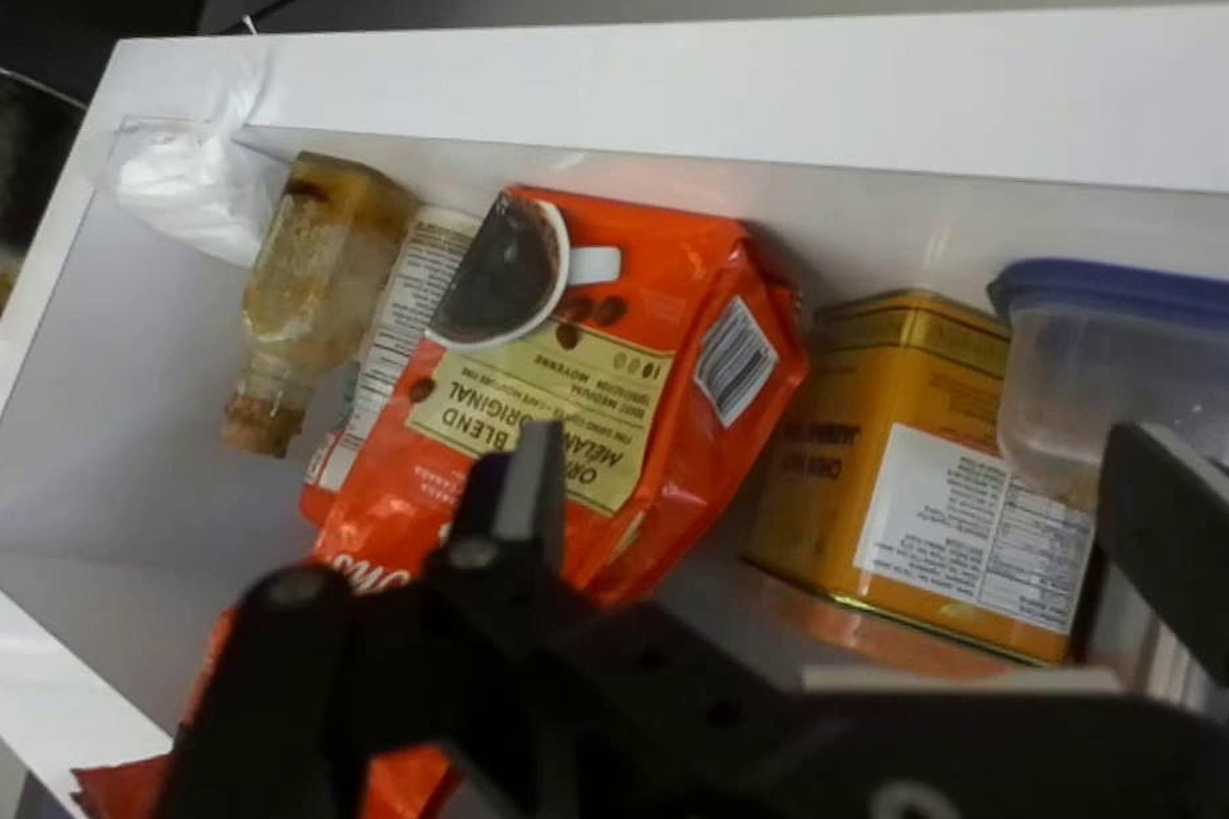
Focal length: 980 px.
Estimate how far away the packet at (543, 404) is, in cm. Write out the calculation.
Physical span ≈ 11.4 cm
Endpoints: (425, 340), (727, 503)
Span in the image = √((727 - 425)² + (503 - 340)²) = 343 px
Depth = focal length · physical span / span in the image = 980 · 11.4 / 343 = 32.6 cm
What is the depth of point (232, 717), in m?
0.087
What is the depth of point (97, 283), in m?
0.449
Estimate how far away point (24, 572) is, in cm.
41.3
